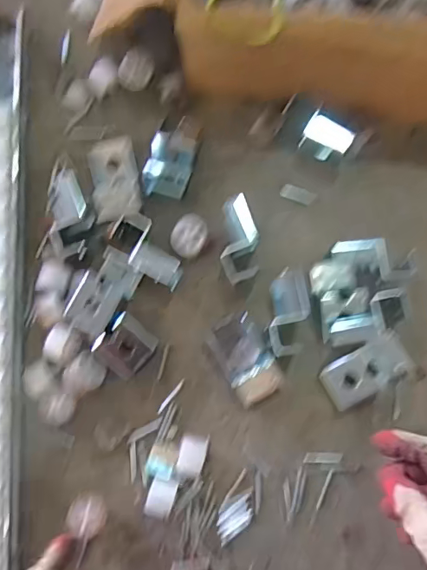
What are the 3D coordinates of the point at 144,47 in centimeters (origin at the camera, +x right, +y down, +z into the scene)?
(-8.3, -28.5, 59.2)

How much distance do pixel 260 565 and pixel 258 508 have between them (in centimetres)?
5.5

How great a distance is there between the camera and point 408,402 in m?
0.503

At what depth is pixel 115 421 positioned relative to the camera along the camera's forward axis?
508 millimetres

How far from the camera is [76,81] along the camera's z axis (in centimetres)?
57.3

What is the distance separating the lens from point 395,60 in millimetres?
467

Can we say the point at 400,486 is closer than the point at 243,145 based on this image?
Yes

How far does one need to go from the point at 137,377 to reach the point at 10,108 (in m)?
0.326

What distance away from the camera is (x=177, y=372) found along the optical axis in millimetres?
518

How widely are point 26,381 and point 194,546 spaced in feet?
0.784

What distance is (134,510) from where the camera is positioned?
19.38 inches

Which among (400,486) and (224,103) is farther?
(224,103)

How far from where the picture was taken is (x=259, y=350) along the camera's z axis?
49.9 centimetres

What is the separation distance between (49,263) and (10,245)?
0.044 metres

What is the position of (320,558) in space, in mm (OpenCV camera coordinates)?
(107, 272, 483)

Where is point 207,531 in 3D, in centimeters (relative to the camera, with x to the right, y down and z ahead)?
(-0.6, 24.8, 48.8)

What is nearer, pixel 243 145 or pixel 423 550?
pixel 423 550

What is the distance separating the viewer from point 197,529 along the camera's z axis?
48.8 centimetres

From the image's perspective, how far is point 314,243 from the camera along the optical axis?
21.49 inches

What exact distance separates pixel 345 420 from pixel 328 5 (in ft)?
1.365

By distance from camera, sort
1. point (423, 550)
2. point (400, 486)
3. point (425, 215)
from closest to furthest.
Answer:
point (423, 550), point (400, 486), point (425, 215)

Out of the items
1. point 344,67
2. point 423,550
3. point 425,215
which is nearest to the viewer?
point 423,550

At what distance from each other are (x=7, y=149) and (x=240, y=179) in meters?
0.256
